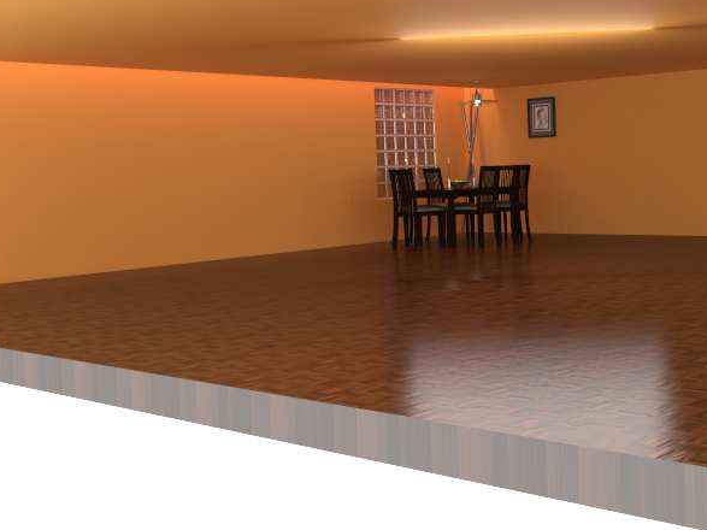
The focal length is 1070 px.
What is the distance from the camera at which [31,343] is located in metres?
5.27

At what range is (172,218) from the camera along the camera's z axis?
9.70 metres

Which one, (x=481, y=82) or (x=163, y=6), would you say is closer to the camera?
(x=163, y=6)

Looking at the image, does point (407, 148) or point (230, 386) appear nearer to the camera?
point (230, 386)

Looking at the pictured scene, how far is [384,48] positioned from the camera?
26.3 feet

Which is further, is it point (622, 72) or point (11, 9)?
point (622, 72)

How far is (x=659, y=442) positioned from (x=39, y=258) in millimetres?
6629

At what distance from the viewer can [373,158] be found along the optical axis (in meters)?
11.7

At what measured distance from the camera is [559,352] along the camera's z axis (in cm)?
456

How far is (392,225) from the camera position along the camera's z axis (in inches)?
473

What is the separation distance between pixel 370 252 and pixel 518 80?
2.68m

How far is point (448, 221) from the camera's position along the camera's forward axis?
1071cm

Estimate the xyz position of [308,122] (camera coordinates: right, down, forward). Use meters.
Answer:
(-0.46, -1.48, 10.97)

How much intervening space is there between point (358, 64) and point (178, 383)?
5.40m

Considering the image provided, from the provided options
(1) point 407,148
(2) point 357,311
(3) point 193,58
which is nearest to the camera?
(2) point 357,311

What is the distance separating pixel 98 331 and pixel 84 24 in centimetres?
188

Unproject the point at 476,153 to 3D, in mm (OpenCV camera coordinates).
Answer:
(1487, -1350, 12900)

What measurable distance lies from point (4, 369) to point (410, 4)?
289cm

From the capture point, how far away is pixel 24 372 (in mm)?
5041

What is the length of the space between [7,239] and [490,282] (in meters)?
3.88

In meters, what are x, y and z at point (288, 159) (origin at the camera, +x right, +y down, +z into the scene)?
(-0.66, -1.07, 10.77)

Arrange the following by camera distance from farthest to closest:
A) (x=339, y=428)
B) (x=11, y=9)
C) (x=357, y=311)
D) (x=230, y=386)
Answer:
(x=357, y=311), (x=11, y=9), (x=230, y=386), (x=339, y=428)

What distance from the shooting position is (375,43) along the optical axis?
7691 millimetres
